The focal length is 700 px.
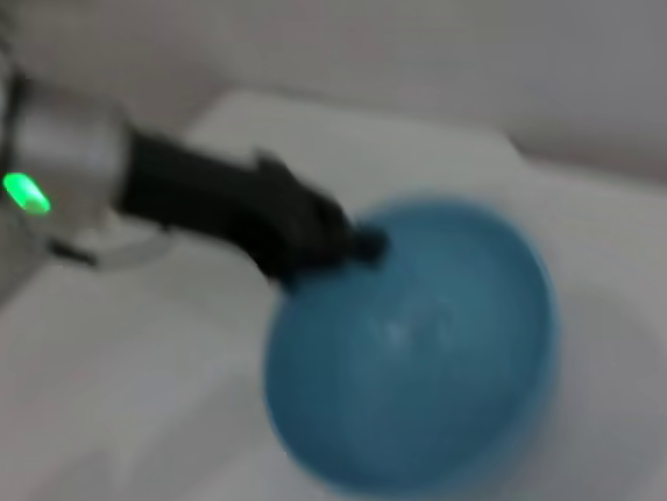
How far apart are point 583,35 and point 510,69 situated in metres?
0.07

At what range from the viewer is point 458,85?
21.55 inches

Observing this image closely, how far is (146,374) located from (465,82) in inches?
13.53

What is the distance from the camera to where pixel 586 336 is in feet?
1.49

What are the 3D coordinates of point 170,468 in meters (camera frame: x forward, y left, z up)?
(0.514, 0.118, -0.158)

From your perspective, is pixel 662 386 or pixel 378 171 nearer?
pixel 662 386

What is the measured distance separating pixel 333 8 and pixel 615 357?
0.34 m

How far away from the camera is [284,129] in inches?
26.89

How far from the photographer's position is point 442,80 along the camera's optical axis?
555 mm

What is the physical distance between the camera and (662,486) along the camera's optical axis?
381mm

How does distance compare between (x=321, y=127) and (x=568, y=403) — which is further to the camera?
(x=321, y=127)

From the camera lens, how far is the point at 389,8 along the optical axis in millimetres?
525

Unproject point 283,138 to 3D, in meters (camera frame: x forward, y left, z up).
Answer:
(0.675, 0.048, 0.108)

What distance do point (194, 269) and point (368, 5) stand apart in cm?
26.8

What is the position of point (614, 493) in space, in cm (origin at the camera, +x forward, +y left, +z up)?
(38.7, -15.2, -13.2)

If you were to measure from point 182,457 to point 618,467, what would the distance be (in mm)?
294

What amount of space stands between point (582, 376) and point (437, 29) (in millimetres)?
260

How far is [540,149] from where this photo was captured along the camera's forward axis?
54.5 cm

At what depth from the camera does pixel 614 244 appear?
0.48 meters

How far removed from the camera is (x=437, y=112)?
59.2 centimetres

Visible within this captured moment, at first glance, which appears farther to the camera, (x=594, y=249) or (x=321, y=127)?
(x=321, y=127)
